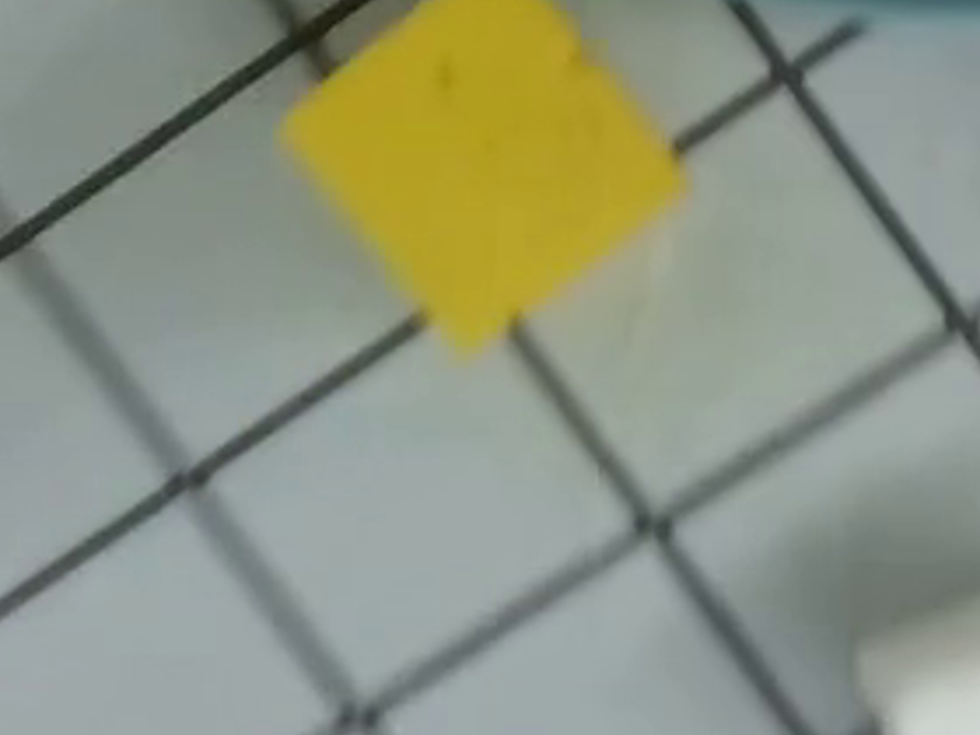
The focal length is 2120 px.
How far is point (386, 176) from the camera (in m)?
0.253
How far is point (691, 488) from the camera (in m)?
0.290
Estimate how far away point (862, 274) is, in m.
0.287
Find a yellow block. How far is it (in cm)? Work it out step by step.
Position in the image: (477, 141)
Endpoints: (390, 34), (576, 270)
Size in pixels = √((576 - 390)² + (270 - 34)²) = 300 px
Actual size ≈ 3.6 cm
Depth = focal length × actual size / size in pixels = 2120 × 3.6 / 300 = 25.4 cm
